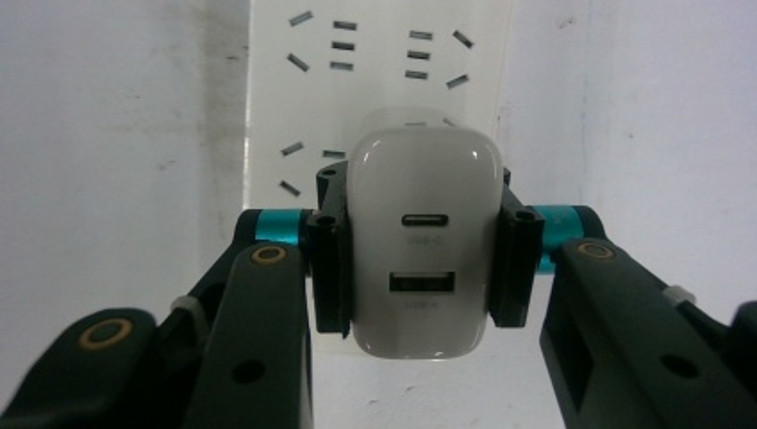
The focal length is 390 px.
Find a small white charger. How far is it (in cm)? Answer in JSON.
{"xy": [424, 174], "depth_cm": 7.9}
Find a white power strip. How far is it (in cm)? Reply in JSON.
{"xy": [354, 58], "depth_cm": 12.9}
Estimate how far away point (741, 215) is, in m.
0.18
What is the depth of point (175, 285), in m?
0.17
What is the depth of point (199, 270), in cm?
16.9
